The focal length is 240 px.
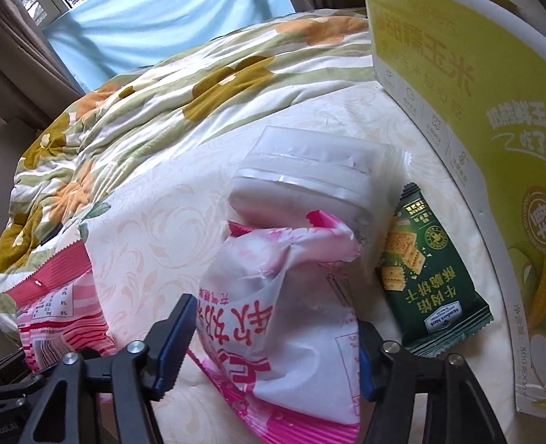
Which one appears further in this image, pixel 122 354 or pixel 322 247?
pixel 322 247

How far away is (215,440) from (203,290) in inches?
4.26

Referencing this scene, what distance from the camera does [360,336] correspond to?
0.081 meters

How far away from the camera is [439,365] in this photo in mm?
60

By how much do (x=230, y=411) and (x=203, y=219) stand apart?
13.7cm

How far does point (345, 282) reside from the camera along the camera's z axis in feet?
0.331

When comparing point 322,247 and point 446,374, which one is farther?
point 322,247

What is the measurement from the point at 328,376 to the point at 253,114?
50.0 cm

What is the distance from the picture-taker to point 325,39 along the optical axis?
1.934 ft

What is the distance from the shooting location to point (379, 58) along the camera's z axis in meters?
0.154

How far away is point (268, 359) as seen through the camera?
0.077m

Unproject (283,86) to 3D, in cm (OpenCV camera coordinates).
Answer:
(2.7, -32.1, 50.3)

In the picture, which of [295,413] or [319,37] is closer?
[295,413]

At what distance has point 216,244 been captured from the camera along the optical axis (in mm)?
164

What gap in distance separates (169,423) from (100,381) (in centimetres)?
10.4

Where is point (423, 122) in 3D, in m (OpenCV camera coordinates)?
(0.109, -0.074, 0.139)

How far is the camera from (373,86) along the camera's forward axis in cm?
20.5

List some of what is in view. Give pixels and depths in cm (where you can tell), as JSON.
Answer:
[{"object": "yellow corn box", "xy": [496, 127]}, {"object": "flowered quilt", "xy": [142, 107], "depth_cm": 63.9}, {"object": "clear plastic-wrapped pack", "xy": [312, 182]}, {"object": "green cracker packet", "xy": [425, 269], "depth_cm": 10.3}]
